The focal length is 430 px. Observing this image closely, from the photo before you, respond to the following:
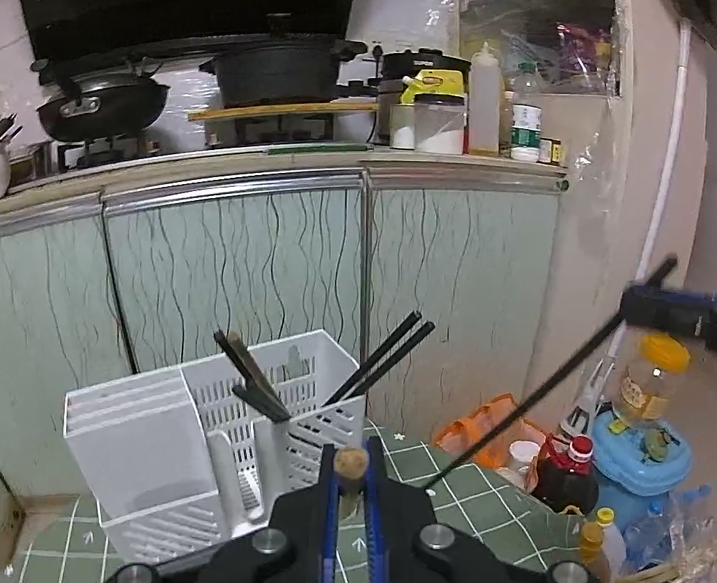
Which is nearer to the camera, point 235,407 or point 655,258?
point 235,407

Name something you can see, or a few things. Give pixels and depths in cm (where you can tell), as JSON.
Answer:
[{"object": "white slotted utensil holder", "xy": [207, 441], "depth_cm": 28.7}, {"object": "blue container", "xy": [640, 455], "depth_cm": 72.6}, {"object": "orange bag", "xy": [486, 456]}, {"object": "green checked cloth", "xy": [68, 560], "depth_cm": 29.9}, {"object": "brown wooden chopstick", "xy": [350, 464], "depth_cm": 10.5}, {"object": "black chopstick", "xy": [527, 404]}]

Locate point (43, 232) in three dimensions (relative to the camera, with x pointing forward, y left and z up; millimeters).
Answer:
(586, 533, 122)

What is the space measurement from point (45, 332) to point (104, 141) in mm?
530

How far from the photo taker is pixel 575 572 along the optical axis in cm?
5.7

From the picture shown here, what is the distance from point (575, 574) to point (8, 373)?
942 mm

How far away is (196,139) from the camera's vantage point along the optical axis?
3.739ft

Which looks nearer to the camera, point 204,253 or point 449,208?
point 204,253

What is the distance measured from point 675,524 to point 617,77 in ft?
2.886

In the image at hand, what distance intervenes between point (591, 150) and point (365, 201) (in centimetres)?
46.4

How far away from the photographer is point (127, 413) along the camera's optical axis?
0.898 feet

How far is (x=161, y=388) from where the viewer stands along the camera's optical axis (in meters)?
0.300

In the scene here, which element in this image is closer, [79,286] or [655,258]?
[79,286]

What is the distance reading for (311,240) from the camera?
740 millimetres

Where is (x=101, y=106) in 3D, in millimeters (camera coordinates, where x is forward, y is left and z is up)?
(700, 509, 396)

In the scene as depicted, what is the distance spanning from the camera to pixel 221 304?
2.405 ft

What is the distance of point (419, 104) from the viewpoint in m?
0.795

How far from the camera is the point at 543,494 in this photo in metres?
0.678
